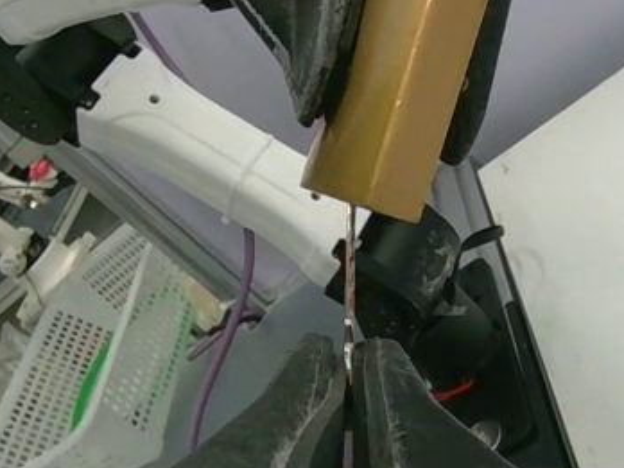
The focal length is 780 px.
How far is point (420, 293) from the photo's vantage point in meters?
0.51

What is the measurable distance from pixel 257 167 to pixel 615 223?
0.28 meters

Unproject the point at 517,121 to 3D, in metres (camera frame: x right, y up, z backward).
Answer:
(0.213, 0.117, -0.796)

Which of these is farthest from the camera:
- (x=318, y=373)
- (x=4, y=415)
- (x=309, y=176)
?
(x=4, y=415)

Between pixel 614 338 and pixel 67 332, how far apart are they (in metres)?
0.77

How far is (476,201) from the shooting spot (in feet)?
2.42

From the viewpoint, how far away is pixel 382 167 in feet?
0.39

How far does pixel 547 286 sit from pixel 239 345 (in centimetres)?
40.3

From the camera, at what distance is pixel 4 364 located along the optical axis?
282.1cm

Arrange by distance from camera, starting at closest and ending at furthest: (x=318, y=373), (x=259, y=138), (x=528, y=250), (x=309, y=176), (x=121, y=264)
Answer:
(x=318, y=373) → (x=309, y=176) → (x=259, y=138) → (x=528, y=250) → (x=121, y=264)

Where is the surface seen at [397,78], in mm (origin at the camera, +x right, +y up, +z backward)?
(13, 23, -118)

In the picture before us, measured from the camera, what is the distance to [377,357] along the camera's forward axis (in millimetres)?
128

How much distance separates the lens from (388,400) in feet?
0.35

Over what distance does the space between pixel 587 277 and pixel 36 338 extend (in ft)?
2.45

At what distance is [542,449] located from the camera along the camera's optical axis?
1.585 feet

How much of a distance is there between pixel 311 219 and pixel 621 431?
23.1 centimetres

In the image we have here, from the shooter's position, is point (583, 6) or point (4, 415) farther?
point (4, 415)

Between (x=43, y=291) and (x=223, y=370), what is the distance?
633 mm

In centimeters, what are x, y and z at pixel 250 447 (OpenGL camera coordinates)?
(-0.7, -2.5, -9.0)

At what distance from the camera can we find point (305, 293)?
854 millimetres

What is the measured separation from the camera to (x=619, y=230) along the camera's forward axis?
0.57 m

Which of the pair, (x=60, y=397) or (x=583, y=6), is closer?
(x=583, y=6)

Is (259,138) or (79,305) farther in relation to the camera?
(79,305)
